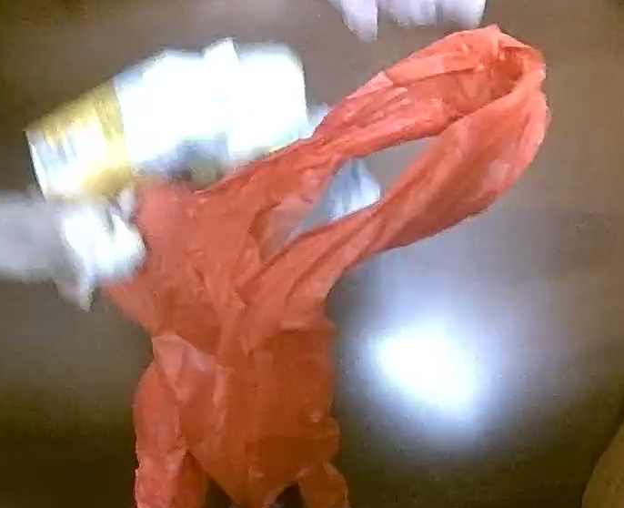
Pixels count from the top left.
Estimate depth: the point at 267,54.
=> Approx. 43.4 centimetres.
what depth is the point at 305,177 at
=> Approx. 12.7 centimetres.
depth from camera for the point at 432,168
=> Approx. 12.4 centimetres.
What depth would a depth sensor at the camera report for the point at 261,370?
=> Approx. 11.6 centimetres.
